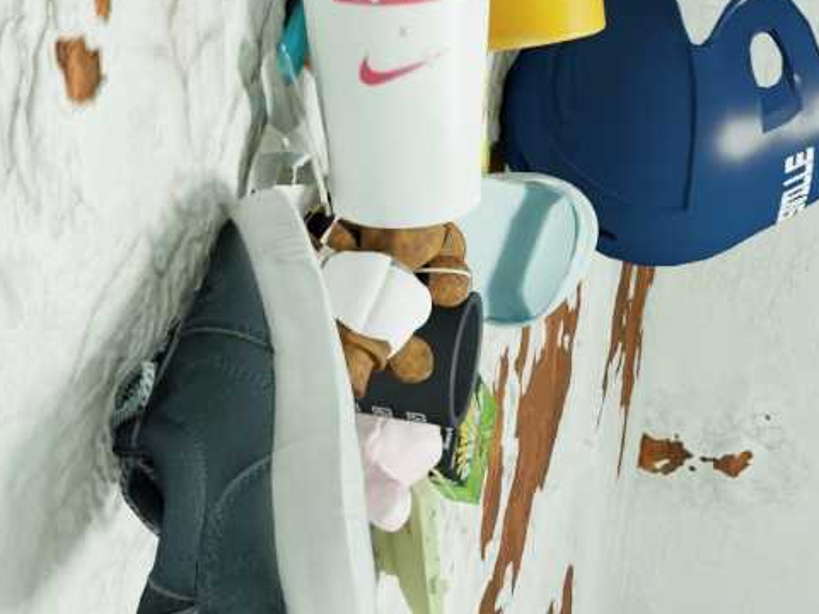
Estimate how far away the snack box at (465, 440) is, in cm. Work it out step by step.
Edge pixels: (477, 379), (452, 501)
Actual size ≈ 9.2 cm
Apparent size = √((477 − 452)² + (501 − 379)²) = 125 px
Focal length ≈ 1570 px
Depth = focal length × actual size ÷ apparent size = 1570 × 9.2 ÷ 125 = 115.6 cm
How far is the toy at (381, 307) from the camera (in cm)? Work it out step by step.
Edge pixels: (356, 224), (357, 402)
Actual size ≈ 8.5 cm
Apparent size = √((357 − 356)² + (402 − 224)²) = 178 px
Depth = focal length × actual size ÷ apparent size = 1570 × 8.5 ÷ 178 = 75.0 cm
